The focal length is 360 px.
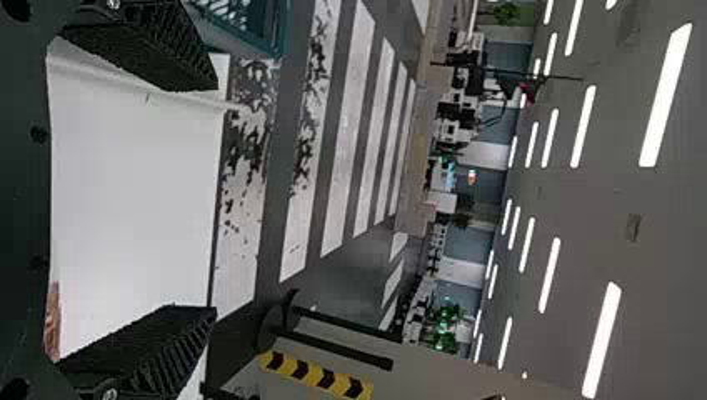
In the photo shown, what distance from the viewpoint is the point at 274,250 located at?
94.48 inches

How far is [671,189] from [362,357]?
9.276 ft

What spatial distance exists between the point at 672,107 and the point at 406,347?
3.107 meters

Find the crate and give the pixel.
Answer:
[262,27]

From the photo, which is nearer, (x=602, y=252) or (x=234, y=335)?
(x=234, y=335)

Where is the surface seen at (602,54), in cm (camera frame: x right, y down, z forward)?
(366.2, -212.4, 526.4)

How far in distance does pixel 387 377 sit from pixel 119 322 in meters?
2.324

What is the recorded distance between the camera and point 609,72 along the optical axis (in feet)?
15.989

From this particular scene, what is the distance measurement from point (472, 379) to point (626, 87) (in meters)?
3.907

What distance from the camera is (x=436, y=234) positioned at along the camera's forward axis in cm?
1448.7

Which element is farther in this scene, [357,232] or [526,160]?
[526,160]

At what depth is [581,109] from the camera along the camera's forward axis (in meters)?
5.880

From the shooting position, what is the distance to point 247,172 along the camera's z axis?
1.947 metres

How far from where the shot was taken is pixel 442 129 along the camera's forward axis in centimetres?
882.4

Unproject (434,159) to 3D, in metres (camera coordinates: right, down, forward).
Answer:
(2.008, -0.976, 9.011)

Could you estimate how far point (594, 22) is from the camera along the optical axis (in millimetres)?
6060

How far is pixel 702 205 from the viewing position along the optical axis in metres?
2.499

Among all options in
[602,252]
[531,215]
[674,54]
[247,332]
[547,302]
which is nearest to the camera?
[247,332]
